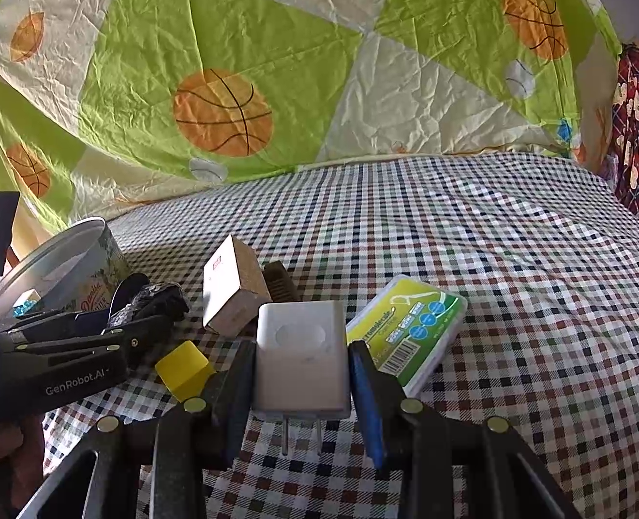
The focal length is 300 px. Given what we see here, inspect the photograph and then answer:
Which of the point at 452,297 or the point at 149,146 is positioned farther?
the point at 149,146

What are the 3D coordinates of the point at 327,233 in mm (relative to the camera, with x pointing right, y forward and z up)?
(8, 292, 26)

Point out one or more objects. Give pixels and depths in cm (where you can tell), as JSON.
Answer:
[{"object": "checked cloth", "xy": [515, 276], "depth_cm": 19.3}, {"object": "green-labelled clear case", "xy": [408, 326]}, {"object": "white plug adapter", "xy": [301, 360], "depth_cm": 10.6}]

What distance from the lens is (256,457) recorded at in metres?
0.121

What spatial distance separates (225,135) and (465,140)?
0.377 metres

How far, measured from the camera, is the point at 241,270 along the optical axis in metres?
0.194

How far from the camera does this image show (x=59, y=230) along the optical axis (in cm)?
50.8

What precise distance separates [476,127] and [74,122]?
2.336 feet

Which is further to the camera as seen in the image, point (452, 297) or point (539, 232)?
point (539, 232)

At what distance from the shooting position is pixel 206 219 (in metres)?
0.390

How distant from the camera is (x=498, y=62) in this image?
0.321 m

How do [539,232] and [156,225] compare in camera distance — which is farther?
[156,225]

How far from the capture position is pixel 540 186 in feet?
0.992

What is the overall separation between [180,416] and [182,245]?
30.7cm

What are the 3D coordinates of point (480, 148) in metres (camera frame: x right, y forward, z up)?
(0.261, 0.408, 0.180)

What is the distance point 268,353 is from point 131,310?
13.0cm

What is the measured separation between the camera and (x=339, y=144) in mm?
434

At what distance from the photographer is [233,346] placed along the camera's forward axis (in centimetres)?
18.9
